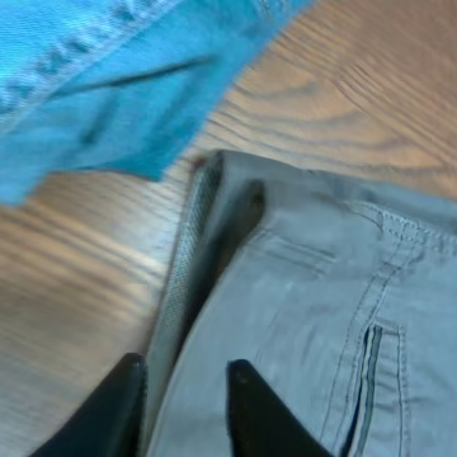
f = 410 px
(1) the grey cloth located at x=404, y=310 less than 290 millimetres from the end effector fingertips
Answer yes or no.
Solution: yes
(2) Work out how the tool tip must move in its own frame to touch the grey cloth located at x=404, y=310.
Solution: 124 millimetres right, 72 millimetres down and 119 millimetres forward
